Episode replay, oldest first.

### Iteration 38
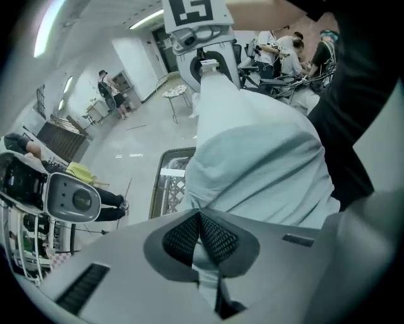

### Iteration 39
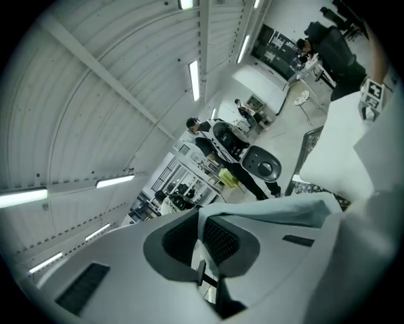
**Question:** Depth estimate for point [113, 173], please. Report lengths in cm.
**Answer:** Close to 201 cm.

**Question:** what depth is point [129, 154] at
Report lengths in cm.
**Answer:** I'd estimate 221 cm.

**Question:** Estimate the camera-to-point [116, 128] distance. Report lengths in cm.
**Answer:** 141 cm or so.

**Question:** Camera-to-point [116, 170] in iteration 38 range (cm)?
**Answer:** It's roughly 137 cm from the lens.

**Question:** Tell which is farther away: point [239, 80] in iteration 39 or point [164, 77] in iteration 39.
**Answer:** Point [239, 80] in iteration 39 is further away.

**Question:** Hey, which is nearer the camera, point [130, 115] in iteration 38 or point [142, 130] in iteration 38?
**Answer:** Point [142, 130] in iteration 38 is closer.

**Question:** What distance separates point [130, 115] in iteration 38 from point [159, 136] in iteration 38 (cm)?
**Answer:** Best guess: 195 cm.

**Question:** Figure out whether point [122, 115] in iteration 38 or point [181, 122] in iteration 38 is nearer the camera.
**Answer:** The closer one is point [181, 122] in iteration 38.

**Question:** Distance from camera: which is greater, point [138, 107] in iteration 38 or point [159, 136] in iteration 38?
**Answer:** Point [138, 107] in iteration 38 is more distant.

